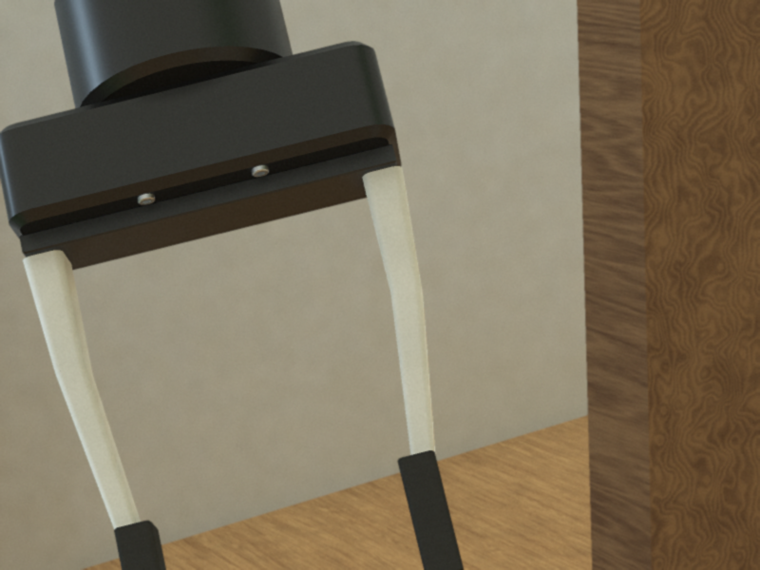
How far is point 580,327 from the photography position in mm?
4862

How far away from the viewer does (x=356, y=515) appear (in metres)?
4.25

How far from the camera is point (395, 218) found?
24.13 inches

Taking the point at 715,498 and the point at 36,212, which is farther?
the point at 715,498

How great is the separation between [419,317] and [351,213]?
3746 mm

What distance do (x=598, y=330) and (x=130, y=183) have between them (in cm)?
184.4

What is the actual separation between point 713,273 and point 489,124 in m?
2.24

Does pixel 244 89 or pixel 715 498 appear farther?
pixel 715 498

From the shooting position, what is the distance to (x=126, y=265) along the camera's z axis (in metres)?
3.98

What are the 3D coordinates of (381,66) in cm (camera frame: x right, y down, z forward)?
(0.3, -45.0, 435.4)

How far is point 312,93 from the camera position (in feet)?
2.00

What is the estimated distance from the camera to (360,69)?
24.13 inches

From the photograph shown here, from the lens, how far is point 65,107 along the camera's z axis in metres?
3.85

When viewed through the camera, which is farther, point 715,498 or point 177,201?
point 715,498

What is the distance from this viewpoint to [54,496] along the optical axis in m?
3.93

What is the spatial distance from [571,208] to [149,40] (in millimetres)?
4215

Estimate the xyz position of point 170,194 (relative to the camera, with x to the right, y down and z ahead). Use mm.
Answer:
(-61, -26, 614)

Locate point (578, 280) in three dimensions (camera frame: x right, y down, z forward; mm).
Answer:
(454, -10, 4836)

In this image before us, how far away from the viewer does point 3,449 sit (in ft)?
12.62

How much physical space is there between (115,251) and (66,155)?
3.5 cm

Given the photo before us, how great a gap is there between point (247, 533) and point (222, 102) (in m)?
3.60
